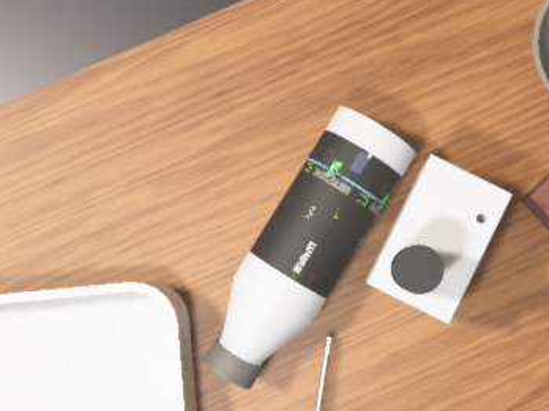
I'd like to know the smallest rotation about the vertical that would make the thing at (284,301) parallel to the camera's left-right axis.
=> 58°
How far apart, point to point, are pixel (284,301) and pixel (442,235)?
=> 88 millimetres
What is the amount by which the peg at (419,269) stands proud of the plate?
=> 44 millimetres
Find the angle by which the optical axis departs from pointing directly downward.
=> 6°
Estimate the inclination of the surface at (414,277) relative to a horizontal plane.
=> 0°
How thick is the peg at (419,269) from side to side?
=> 22 millimetres
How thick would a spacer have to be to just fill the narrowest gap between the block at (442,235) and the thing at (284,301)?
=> 7 millimetres
